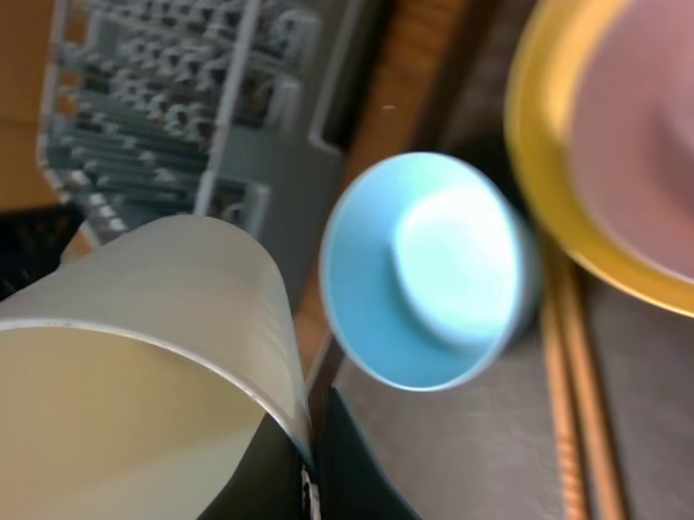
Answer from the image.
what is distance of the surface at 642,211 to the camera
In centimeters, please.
about 19.2 centimeters

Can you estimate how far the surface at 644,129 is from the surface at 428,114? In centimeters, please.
about 11.7 centimeters

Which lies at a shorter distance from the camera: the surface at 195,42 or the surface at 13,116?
the surface at 195,42

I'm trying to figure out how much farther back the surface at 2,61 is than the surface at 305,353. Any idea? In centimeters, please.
about 31.7 centimeters

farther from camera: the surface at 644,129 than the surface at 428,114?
no

